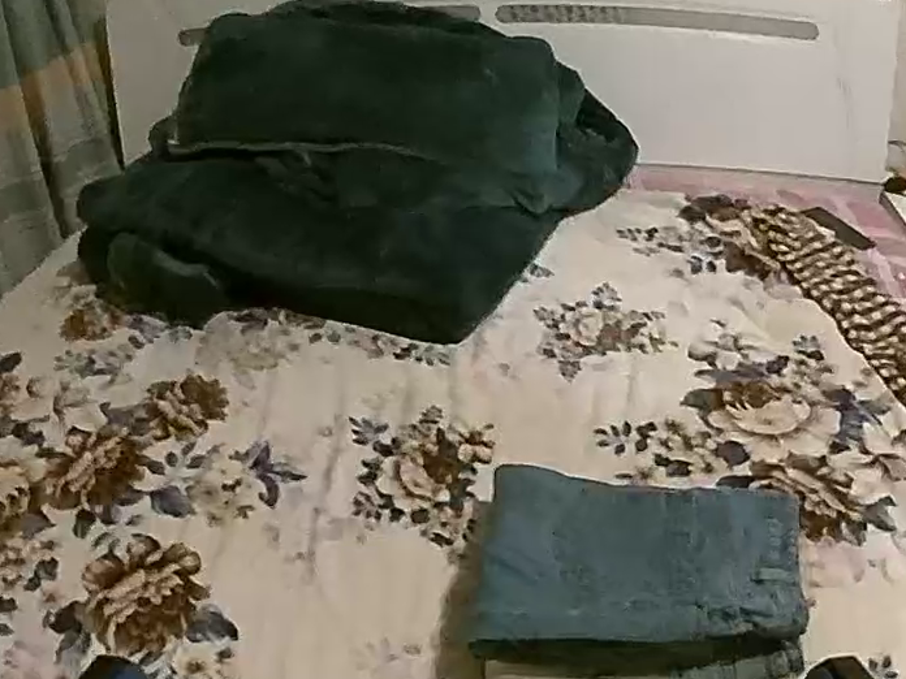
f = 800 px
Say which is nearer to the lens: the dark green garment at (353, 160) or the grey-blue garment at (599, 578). The grey-blue garment
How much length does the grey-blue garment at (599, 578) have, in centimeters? 31.4 cm
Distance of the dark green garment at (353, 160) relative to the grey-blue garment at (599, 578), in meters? 0.843 m
